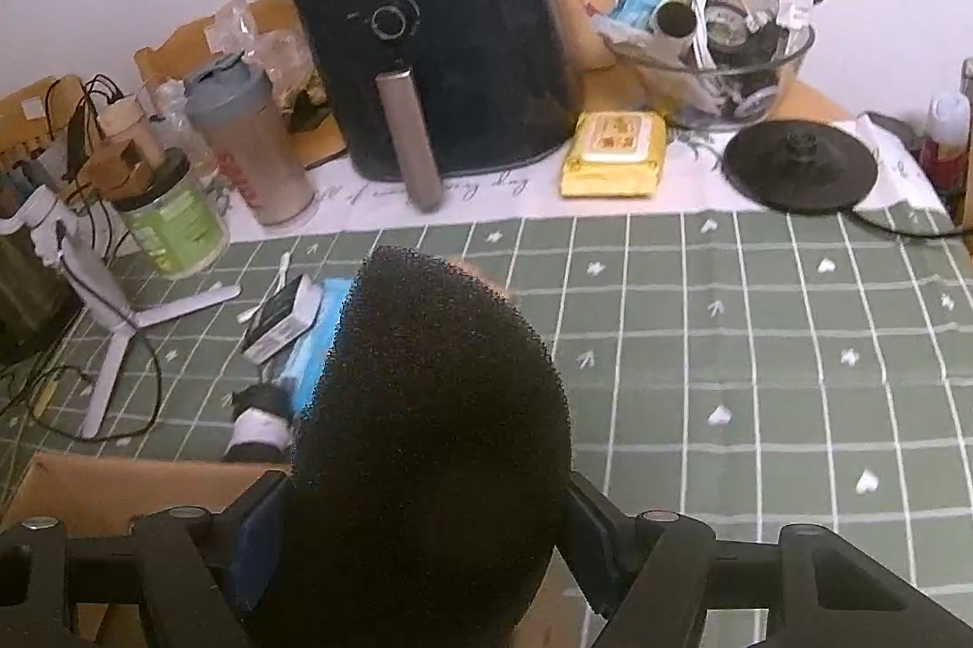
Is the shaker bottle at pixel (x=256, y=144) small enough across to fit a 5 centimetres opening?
No.
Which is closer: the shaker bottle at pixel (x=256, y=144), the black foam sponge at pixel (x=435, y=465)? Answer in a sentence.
Looking at the shaker bottle at pixel (x=256, y=144) and the black foam sponge at pixel (x=435, y=465), what sits nearer the lens is the black foam sponge.
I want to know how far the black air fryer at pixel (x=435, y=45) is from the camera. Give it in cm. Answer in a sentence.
Looking through the camera, the black air fryer at pixel (x=435, y=45) is about 56.8 centimetres away.
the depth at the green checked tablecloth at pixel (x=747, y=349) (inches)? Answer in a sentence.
The range from the camera to the green checked tablecloth at pixel (x=747, y=349) is 16.9 inches.
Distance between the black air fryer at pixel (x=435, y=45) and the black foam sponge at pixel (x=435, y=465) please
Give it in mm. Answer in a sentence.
distance from the black air fryer at pixel (x=435, y=45) to the black foam sponge at pixel (x=435, y=465) is roughly 532 millimetres
